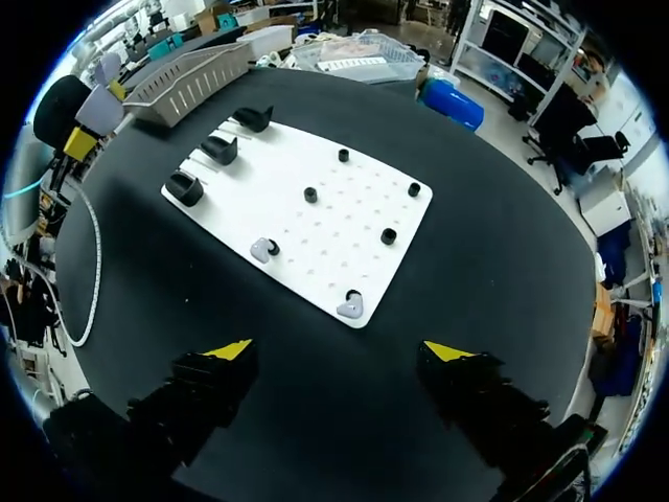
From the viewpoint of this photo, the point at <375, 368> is 16.7 centimetres away.
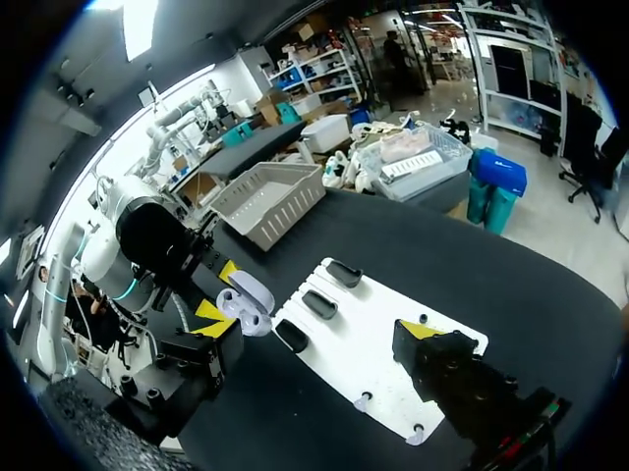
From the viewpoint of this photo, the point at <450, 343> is 6.2 centimetres away.
